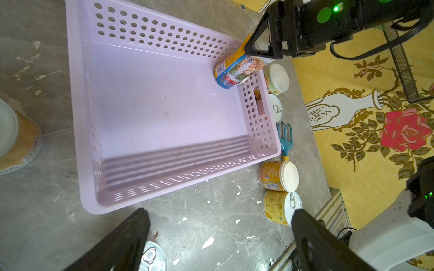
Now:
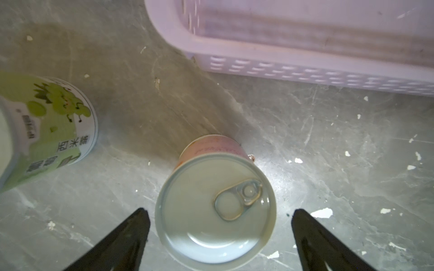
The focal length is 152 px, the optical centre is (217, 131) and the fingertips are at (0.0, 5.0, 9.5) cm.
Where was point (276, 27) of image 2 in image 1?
[151, 155]
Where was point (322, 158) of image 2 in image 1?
[197, 210]
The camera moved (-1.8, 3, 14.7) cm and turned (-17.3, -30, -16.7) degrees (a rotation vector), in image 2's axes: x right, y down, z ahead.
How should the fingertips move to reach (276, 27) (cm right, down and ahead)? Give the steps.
Match in image 1: (151, 155)
Lens distortion: small, but non-square pixels can throw off triangulation
Depth by eye ≈ 13.9 cm
Right of the camera ≈ 5.4 cm
Down from the camera ≈ -9.0 cm
From the fingertips = (right, down, depth) - fingertips = (5.4, -9.0, 13.9) - (0.0, 5.0, 9.5) = (5.4, -14.0, 4.4) cm
Between the fingers? no
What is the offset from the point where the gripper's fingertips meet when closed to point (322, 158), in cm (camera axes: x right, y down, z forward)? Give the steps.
Match in image 1: (197, 210)
Lens distortion: small
Corrected for the turn = (197, 210) rotated by (17.3, 30, 16.7) degrees = (262, 163)
Disparity in x = 262 - 322 = -60 px
Pixels from centre = 262 - 217 = 45 px
Depth = (focal length · move right - pixels from centre · move ahead) / disparity = (152 · (-1.8) - 45 · 14.7) / (-60) = (-273.6 - 661.5) / (-60) = -935.1 / (-60) = 15.6 cm
Right of the camera ≈ 10.8 cm
Down from the camera ≈ 2.6 cm
From the fingertips = (right, down, depth) - fingertips = (10.8, 2.6, 15.6) - (0.0, 5.0, 9.5) = (10.8, -2.4, 6.1) cm
Between the fingers? no
